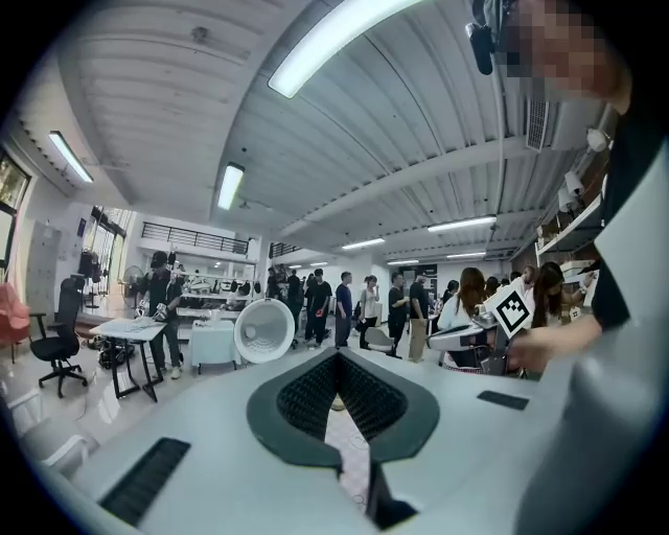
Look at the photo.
Q1. Out of the point at <459, 213> and the point at <260, 255>, which one is the farther away?
A1. the point at <260, 255>

Q2. From the camera, how far is the point at <263, 281>? Roughly is fine.
A2. 12 ft

Q3. What's the z-distance of the point at <396, 339> from the camera? Roughly is fine.
A3. 8 ft

Q4. Estimate the distance from the camera to the point at <260, 168>. Roughly is fine.
A4. 6 ft

Q5. Looking at this photo, is the point at <344, 195> or the point at <387, 181> farther from where the picture was taken?
A5. the point at <344, 195>

